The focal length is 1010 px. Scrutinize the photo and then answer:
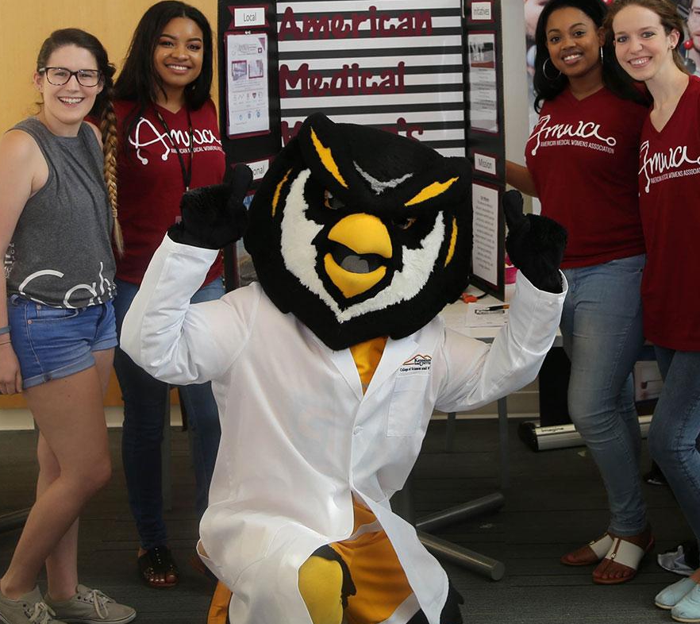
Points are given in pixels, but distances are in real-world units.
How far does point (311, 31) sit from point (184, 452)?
1.89m

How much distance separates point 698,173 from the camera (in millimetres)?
2210

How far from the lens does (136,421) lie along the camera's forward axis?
2651mm

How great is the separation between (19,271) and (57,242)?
103mm

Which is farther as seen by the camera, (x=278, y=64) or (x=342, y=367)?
(x=278, y=64)

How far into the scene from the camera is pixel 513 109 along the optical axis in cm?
397

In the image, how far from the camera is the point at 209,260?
6.28 ft

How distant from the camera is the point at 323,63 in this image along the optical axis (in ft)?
8.37

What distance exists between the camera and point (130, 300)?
8.28 ft

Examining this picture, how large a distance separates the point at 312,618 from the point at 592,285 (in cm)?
109

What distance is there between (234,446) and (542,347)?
658mm

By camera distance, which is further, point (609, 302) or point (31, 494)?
point (31, 494)

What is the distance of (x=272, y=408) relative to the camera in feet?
6.64

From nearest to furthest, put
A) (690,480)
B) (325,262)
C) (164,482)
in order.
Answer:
(325,262)
(690,480)
(164,482)

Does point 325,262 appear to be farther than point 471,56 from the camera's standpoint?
No

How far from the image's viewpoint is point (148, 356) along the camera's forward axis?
6.26 ft

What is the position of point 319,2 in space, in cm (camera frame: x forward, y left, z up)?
(253, 8, 77)

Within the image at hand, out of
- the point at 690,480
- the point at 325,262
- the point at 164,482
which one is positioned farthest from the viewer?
the point at 164,482

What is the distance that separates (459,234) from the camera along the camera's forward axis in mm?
2038

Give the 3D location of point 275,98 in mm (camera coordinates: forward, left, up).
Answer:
(2549, 189, 538)

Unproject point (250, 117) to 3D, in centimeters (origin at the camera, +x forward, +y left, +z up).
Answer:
(249, 25, 48)

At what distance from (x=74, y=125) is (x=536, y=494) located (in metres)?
1.90

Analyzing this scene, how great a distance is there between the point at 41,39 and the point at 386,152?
243 cm
